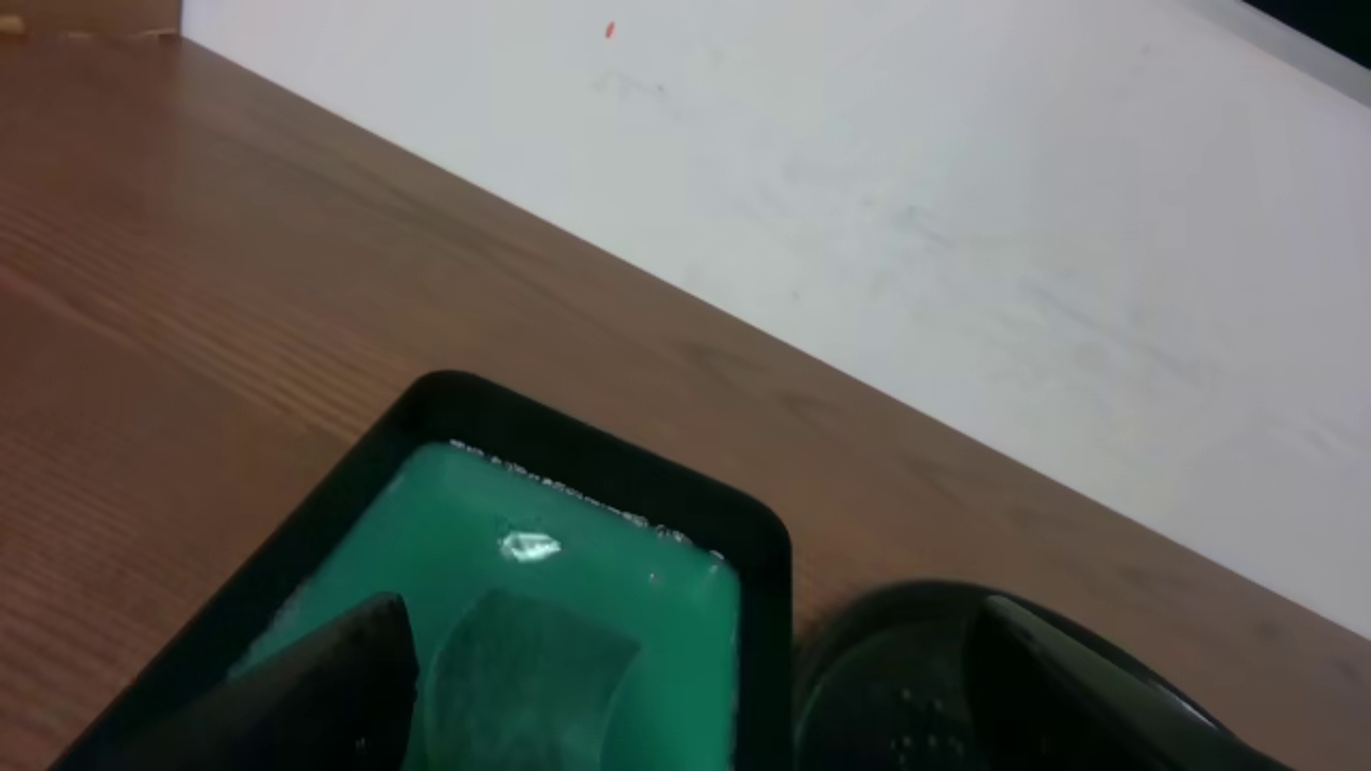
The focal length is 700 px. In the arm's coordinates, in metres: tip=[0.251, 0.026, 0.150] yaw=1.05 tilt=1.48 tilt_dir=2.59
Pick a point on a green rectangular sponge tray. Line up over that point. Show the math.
Green rectangular sponge tray: at (763, 568)
Spot straight below the gripper: below the image
Offset right in the image ≈ 0.105 m
Offset up in the image ≈ 0.175 m
Image right, in the arm's axes = (cos(yaw), sin(yaw)) = (cos(1.05), sin(1.05)) = (0.498, 0.867)
Image up, in the arm's axes = (-sin(yaw), cos(yaw)) = (-0.867, 0.498)
Move = offset right × image right + offset up × image up = 0.105 × (0.498, 0.867) + 0.175 × (-0.867, 0.498) = (-0.099, 0.178) m
Target = tip + move = (0.251, 0.026) + (-0.099, 0.178) = (0.152, 0.204) m
Distance to move = √((-0.099)² + 0.178²) = 0.204 m
Lined up already (within 0.02 m)? 0.204 ≥ 0.02, so no
